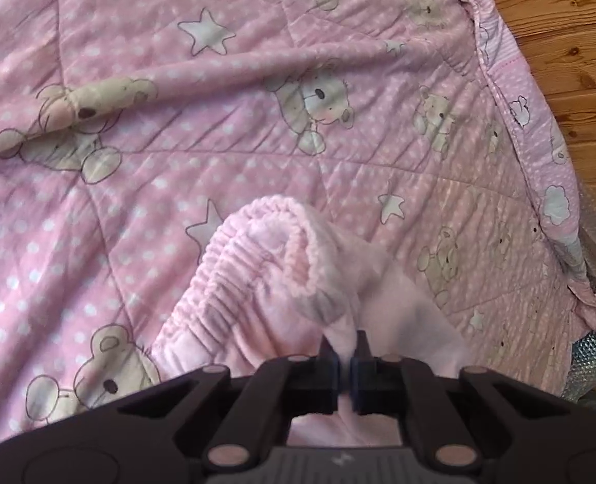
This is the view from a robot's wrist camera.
In terms of distance to the camera, which is greater: the spot at pixel (286, 51) or the spot at pixel (87, 354)?
A: the spot at pixel (87, 354) B: the spot at pixel (286, 51)
B
the depth at the spot at pixel (502, 277)?
A: 26.5 cm B: 54.7 cm C: 38.1 cm D: 18.5 cm
C
Distance, the spot at pixel (502, 277) to the spot at pixel (286, 51)?
A: 33.5 cm B: 17.7 cm C: 9.4 cm
A
Is the spot at pixel (380, 0) less than 10 cm out from the lens?
A: No B: Yes
A
